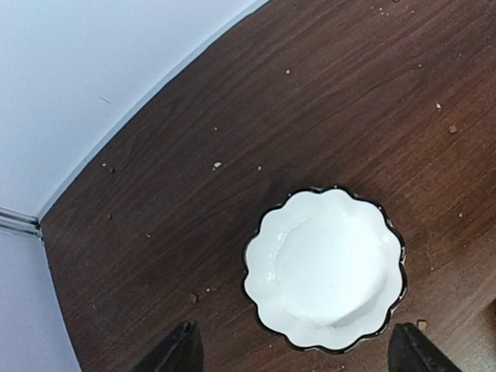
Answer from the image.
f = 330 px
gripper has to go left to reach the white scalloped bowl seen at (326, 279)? No.
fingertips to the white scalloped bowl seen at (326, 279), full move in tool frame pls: Right by 29 mm, down by 123 mm, forward by 161 mm.
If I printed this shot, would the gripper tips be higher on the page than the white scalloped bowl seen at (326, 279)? No.
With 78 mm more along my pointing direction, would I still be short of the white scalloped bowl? Yes.
